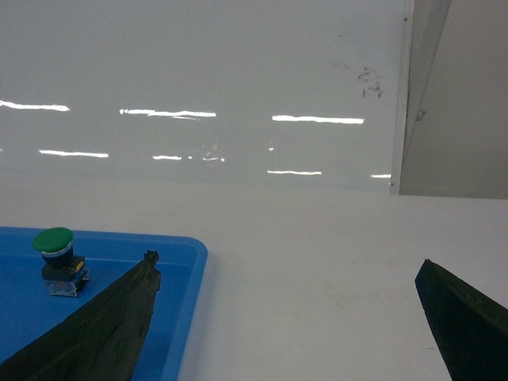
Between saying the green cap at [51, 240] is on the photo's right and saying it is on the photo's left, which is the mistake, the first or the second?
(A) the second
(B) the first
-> B
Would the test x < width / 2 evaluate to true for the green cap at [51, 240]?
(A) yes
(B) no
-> A
